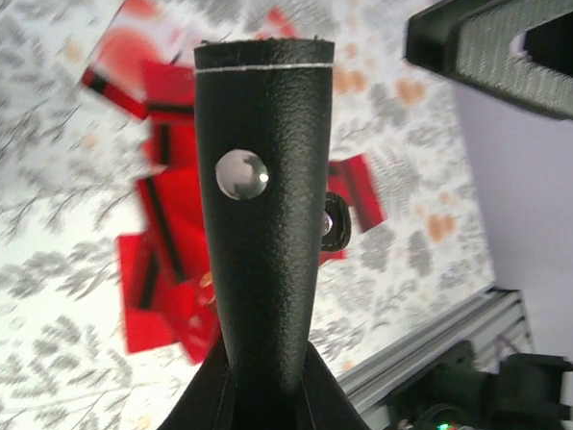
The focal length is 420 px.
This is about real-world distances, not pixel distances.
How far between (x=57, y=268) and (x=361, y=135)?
37.1cm

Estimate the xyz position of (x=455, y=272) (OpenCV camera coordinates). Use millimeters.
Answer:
(241, 83, 614)

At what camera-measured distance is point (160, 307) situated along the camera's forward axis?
304mm

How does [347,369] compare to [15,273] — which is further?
[347,369]

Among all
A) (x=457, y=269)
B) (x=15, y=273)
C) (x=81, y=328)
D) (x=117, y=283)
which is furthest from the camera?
(x=457, y=269)

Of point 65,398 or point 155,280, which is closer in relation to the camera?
point 65,398

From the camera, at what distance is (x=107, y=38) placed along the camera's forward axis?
309mm

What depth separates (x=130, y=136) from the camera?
31.1 centimetres

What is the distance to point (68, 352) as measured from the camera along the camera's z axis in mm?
260

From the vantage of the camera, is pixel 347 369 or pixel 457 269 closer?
pixel 347 369

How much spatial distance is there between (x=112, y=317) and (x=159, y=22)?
242 millimetres

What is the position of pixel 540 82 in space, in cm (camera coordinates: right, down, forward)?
(7.2, -3.7, 12.1)

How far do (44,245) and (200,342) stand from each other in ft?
0.447

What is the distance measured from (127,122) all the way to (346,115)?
0.273 meters

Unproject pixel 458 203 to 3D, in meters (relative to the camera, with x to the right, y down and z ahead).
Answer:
(0.261, -0.018, 0.653)

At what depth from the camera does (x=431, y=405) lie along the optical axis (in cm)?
49.3

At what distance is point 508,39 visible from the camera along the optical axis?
0.117m

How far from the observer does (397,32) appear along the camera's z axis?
2.007ft

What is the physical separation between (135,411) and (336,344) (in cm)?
21.3

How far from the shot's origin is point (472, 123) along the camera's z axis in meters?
0.733

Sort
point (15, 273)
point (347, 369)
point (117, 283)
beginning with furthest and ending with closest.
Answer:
point (347, 369) > point (117, 283) > point (15, 273)

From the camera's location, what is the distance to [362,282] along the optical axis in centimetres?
47.1

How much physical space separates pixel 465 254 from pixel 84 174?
0.553 meters
